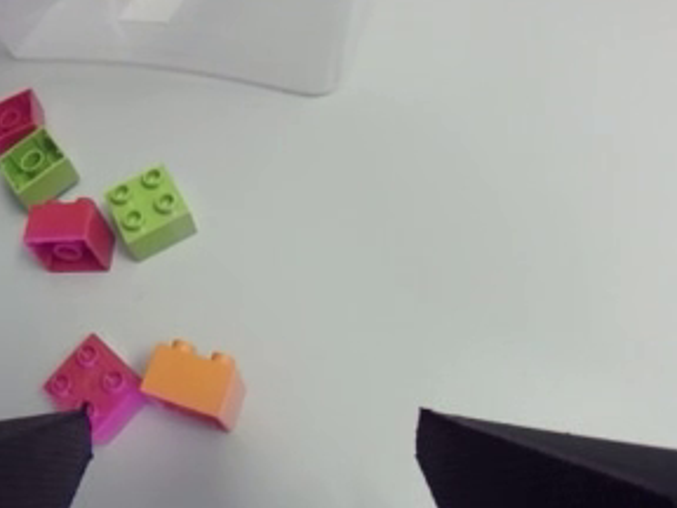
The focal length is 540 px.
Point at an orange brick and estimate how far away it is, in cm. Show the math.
Pixel: (193, 379)
Endpoints: (182, 412), (206, 354)
Size in pixels = √((206 - 182)² + (412 - 354)²) = 63 px
Actual size ≈ 2.2 cm
Distance from the camera = focal length · actual size / size in pixels = 540 · 2.2 / 63 = 18.9 cm
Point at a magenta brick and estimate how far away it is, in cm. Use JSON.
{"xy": [90, 379], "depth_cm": 20.2}
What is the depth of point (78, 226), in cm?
21.7
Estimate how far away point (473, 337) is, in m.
0.21
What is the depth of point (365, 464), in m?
0.20
